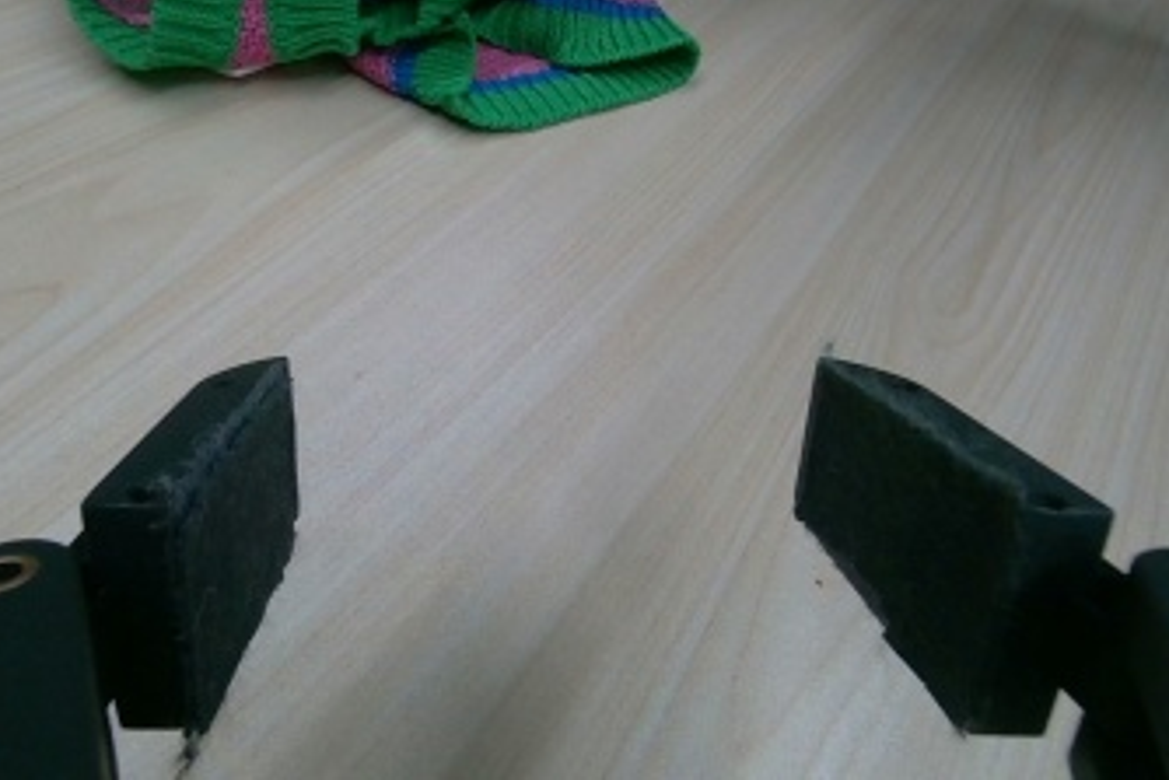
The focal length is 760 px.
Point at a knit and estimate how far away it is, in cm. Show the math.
Pixel: (512, 33)
Edge pixels: (85, 34), (684, 34)
Apparent size = 684 − 85 = 599 px
Physical size ≈ 18.2 cm
Depth = focal length × physical size ÷ apparent size = 760 × 18.2 ÷ 599 = 23.1 cm
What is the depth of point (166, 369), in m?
0.16
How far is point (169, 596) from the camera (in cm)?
6.7
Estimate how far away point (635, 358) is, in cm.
18.1
